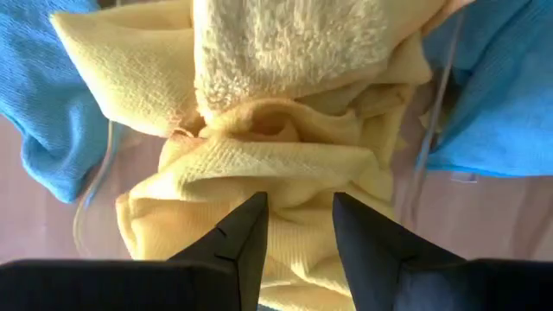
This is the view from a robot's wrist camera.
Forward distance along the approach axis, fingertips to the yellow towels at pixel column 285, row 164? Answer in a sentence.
In the pointing direction, the distance still to close between the jaws and the yellow towels at pixel column 285, row 164 is 0.5in.
